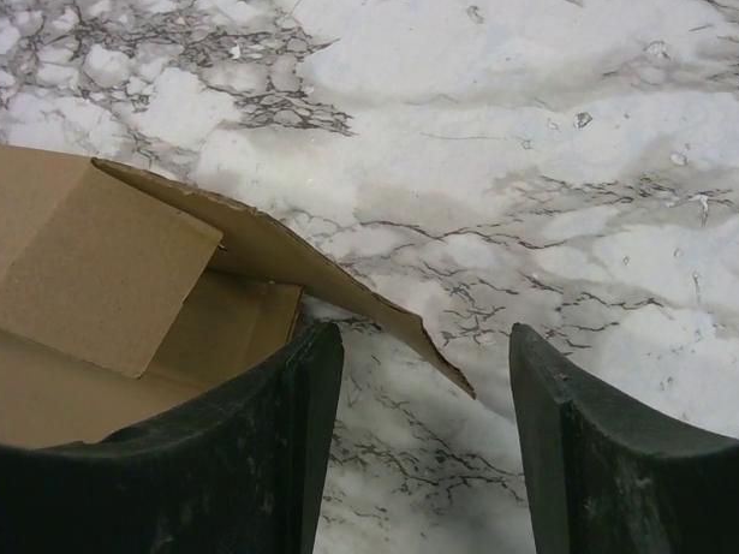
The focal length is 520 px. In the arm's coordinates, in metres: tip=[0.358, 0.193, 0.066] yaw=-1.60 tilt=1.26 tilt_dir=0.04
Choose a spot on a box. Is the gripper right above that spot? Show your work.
Box: pixel (118, 283)
Where the gripper would land: (455, 367)
Gap right in the picture ≈ -0.073 m
Gap up in the picture ≈ 0.009 m
Picture right, in the arm's axes = (cos(yaw), sin(yaw)) = (cos(-1.60), sin(-1.60)) = (-0.029, -1.000)
Picture up, in the arm's axes = (-sin(yaw), cos(yaw)) = (1.000, -0.029)
Move = gap right × picture right + gap up × picture up = -0.073 × (-0.029, -1.000) + 0.009 × (1.000, -0.029) = (0.011, 0.073) m
New position = tip + move = (0.358, 0.193) + (0.011, 0.073) = (0.369, 0.266) m
Length of the move = √(0.011² + 0.073²) = 0.074 m
Lined up (within 0.02 m)? 0.074 ≥ 0.02, so no
